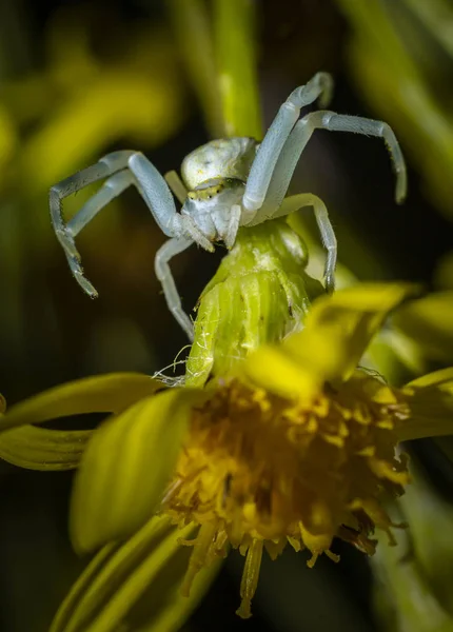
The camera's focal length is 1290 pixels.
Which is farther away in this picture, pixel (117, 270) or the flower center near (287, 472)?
pixel (117, 270)
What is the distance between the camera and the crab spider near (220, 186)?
48mm
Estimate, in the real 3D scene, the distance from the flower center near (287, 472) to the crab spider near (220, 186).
11mm
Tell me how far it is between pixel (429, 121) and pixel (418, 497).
18mm
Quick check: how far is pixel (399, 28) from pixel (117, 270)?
19mm
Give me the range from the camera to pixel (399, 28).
64mm
